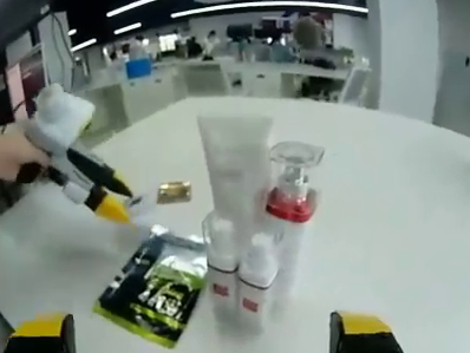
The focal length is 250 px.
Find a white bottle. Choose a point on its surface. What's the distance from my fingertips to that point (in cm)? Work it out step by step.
Where the fingertips would meet: pixel (222, 308), depth ≈ 12.8 cm
White bottle: pixel (259, 267), depth ≈ 17.4 cm
Forward = object depth - fingertip depth = 17.4 - 12.8 = 4.6 cm
Right of the fingertips ≈ 3.0 cm
Down from the fingertips ≈ -1.1 cm
Straight-line distance = √(forward² + right² + down²) = √(4.6² + 3.0² + (-1.1)²) = 5.6 cm
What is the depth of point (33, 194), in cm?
55.6
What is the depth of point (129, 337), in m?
0.237
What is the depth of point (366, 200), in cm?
37.2
